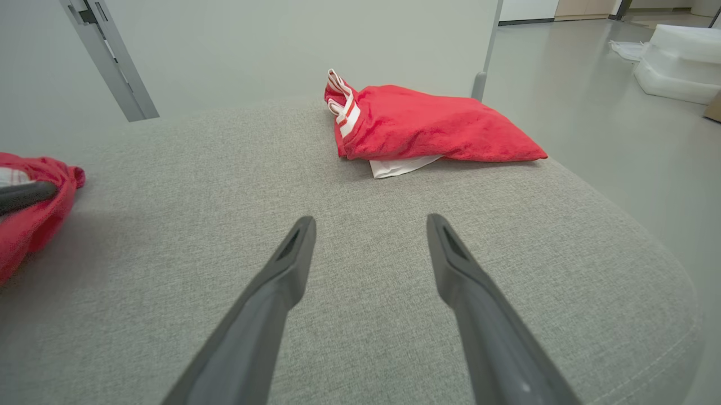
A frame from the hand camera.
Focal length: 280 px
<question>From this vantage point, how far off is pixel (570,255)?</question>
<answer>It's 20.2 cm away.</answer>
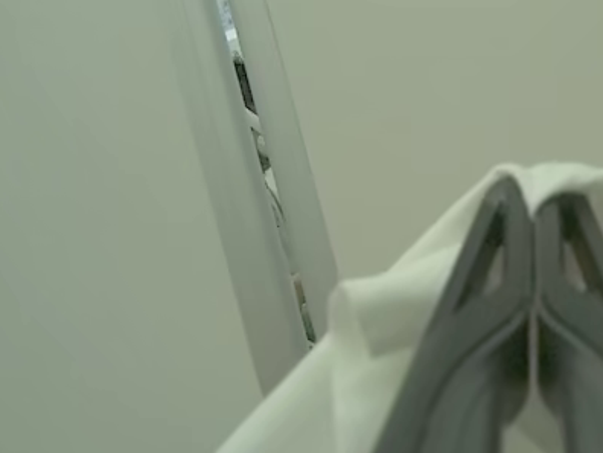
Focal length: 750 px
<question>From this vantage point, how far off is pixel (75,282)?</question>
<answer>It's 66.9 cm away.</answer>
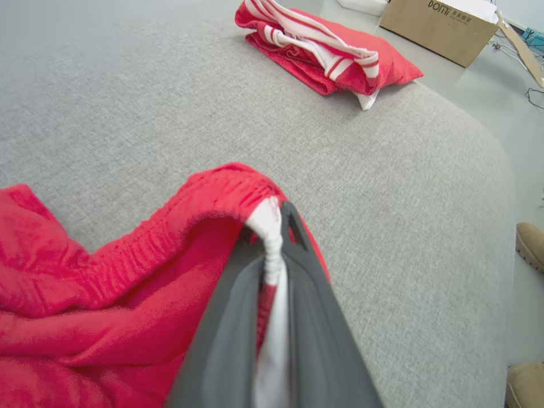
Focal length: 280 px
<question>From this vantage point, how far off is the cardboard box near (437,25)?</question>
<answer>It's 152.9 cm away.</answer>
